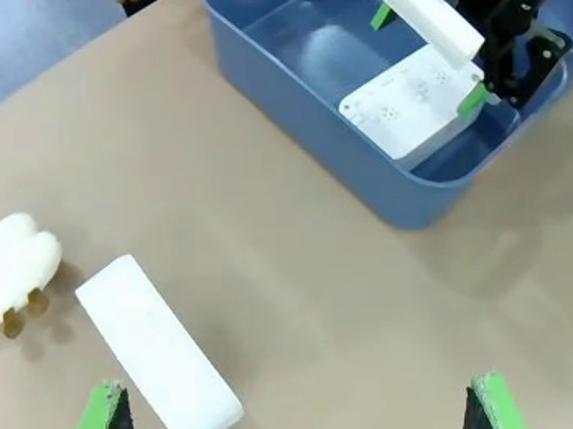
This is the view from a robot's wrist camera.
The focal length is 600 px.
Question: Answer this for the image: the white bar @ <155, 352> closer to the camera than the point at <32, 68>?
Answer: Yes.

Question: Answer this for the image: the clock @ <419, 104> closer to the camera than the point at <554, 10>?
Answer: Yes.

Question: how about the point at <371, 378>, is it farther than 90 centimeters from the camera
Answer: No.

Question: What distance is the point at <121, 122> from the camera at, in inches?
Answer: 20.7 inches.

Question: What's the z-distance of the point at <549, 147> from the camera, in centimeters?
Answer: 53.6 centimeters.

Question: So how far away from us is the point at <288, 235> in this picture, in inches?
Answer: 19.1 inches.

